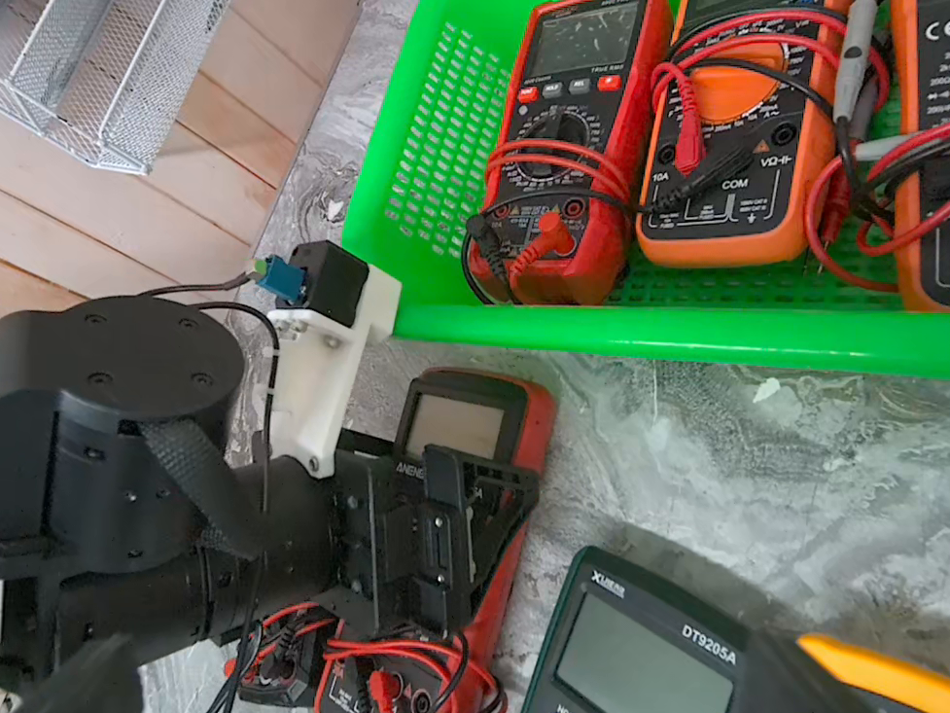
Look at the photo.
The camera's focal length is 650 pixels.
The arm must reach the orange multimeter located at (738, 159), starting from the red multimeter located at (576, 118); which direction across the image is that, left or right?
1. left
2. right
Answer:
2.
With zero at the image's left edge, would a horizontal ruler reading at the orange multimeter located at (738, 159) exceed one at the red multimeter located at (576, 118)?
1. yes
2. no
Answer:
1.
